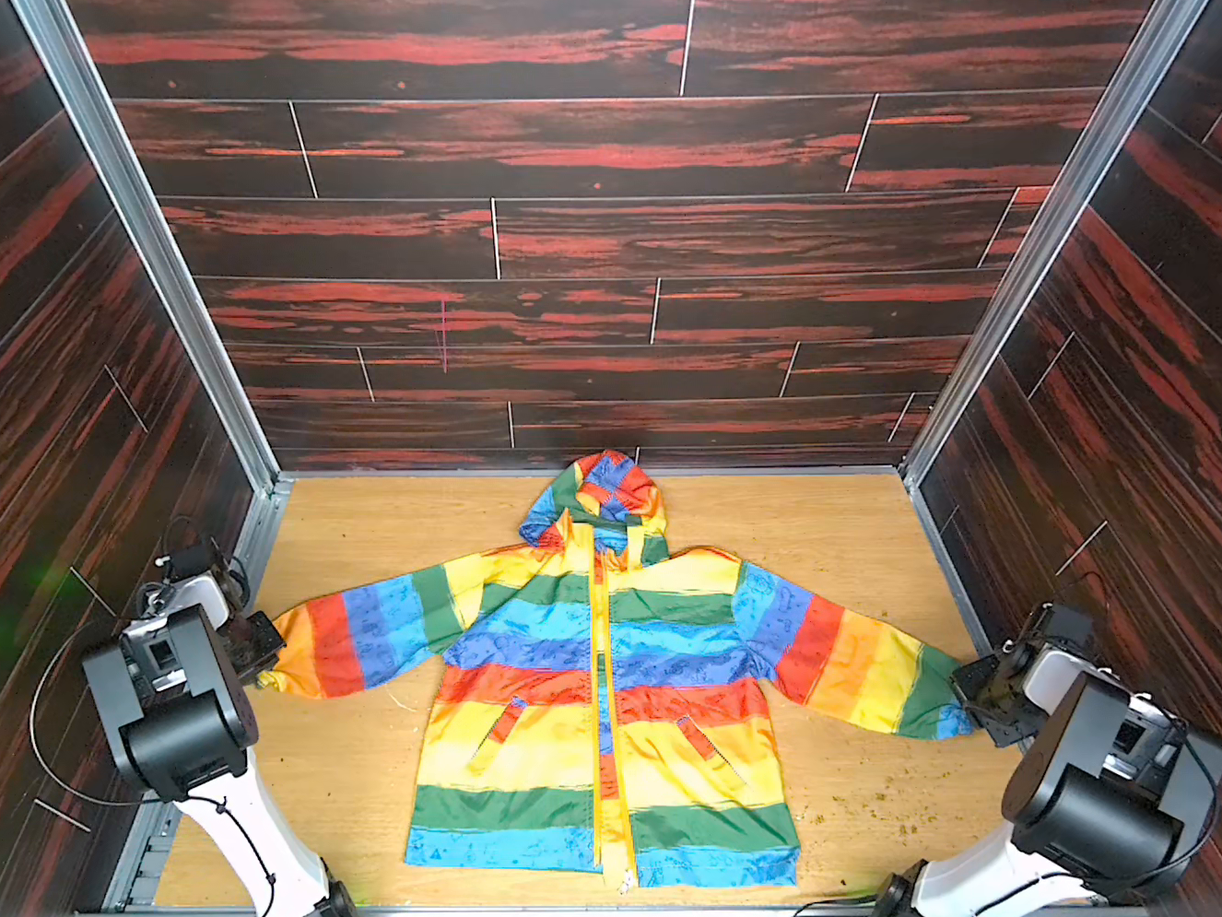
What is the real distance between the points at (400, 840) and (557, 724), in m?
0.243
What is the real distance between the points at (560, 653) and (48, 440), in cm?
67.4
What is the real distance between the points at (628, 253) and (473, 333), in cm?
25.3
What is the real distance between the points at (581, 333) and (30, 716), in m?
0.804
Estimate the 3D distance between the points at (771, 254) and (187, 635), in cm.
84.5
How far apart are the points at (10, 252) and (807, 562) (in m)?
1.101
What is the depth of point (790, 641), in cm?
100.2
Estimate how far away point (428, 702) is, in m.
0.942
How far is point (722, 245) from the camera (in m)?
0.914
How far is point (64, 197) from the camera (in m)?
0.773
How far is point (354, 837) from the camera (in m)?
0.837
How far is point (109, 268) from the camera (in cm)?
84.3
